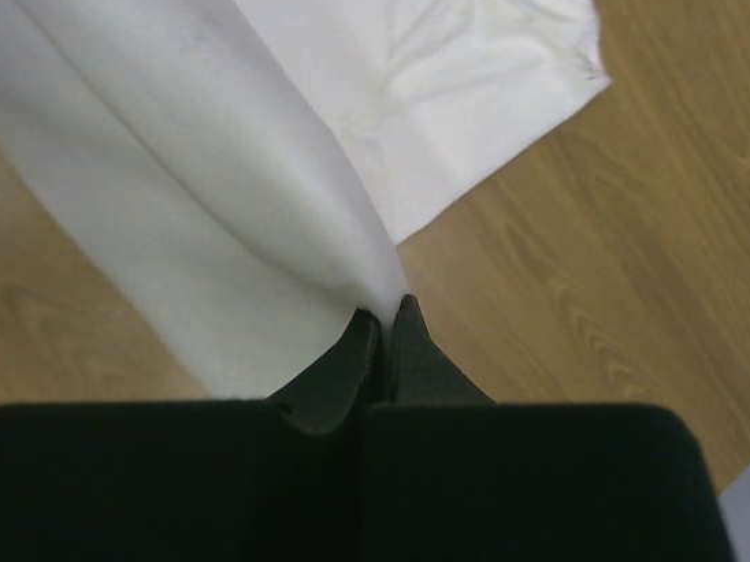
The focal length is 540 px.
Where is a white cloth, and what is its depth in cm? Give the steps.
Location: (401, 4)
Opposite edges: (6, 151), (519, 151)
Size in the image = 519 - 6 = 513 px
Real size ≈ 25.2 cm
Distance = focal length * real size / size in the image = 540 * 25.2 / 513 = 26.5 cm
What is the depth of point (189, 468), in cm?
3.2
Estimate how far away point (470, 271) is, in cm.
31.2
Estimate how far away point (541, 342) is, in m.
0.33
